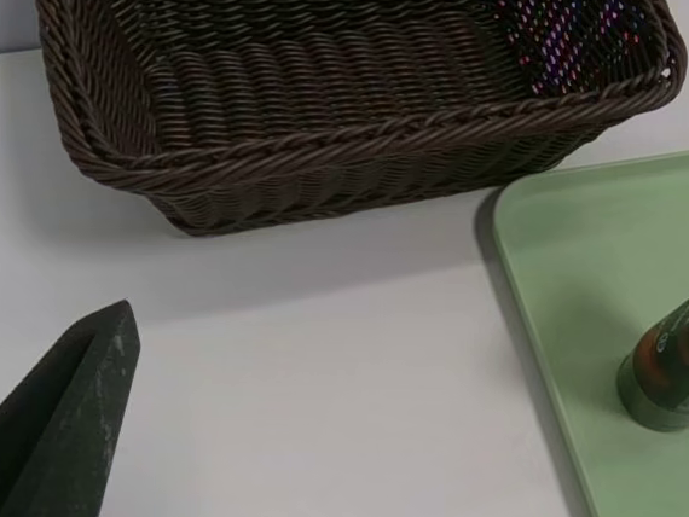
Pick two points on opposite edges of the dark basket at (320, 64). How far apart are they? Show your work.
Physical size: about 29.4 cm
Edge pixels: (47, 73), (683, 73)
Apparent size = 683 - 47 = 636 px
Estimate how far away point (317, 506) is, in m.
0.368
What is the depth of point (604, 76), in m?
0.415
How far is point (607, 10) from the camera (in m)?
0.412
